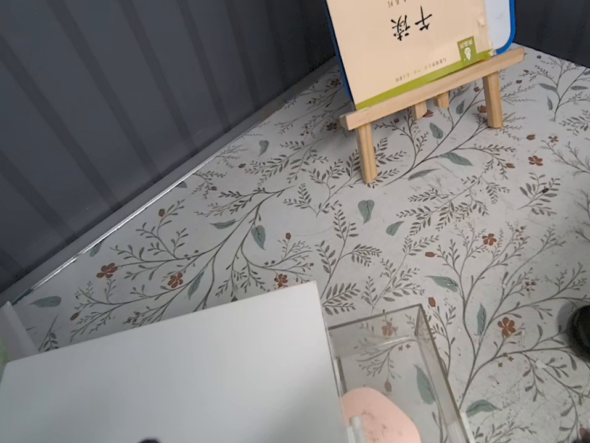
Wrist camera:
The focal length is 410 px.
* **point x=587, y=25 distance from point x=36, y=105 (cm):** 69.2
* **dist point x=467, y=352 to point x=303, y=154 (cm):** 29.2
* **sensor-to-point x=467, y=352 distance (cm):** 33.3
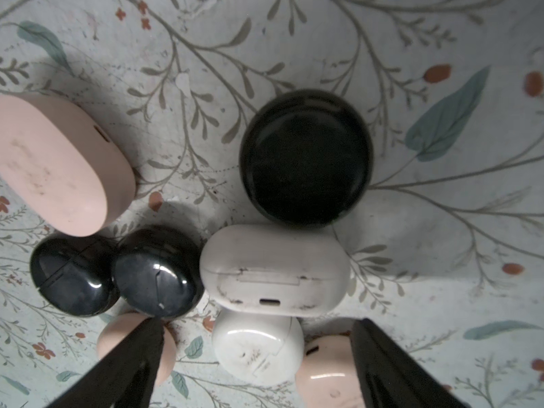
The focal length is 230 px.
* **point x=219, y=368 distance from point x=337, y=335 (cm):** 8.6
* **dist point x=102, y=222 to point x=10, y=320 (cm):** 16.7
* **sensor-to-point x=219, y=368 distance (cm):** 15.8
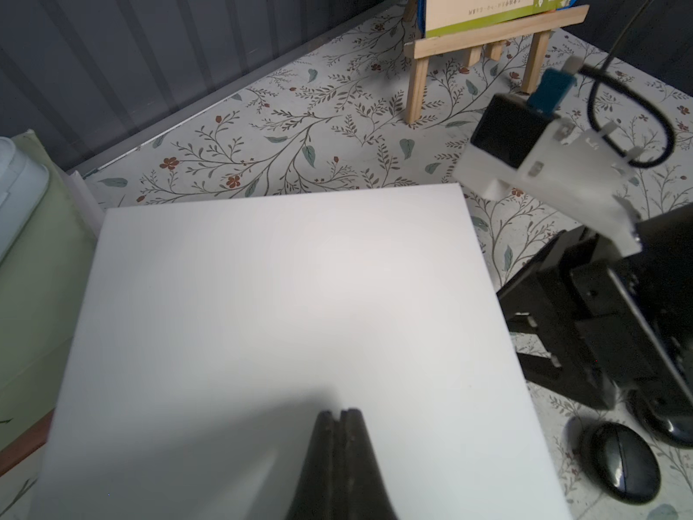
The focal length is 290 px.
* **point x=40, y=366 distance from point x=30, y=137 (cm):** 16.5
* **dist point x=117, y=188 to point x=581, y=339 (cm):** 39.4
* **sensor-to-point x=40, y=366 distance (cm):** 14.6
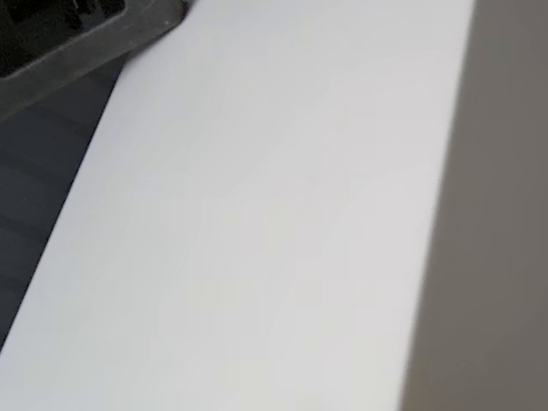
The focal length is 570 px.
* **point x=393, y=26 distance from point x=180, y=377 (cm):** 7.1
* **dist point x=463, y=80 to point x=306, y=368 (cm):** 4.8
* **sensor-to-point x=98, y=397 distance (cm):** 13.2
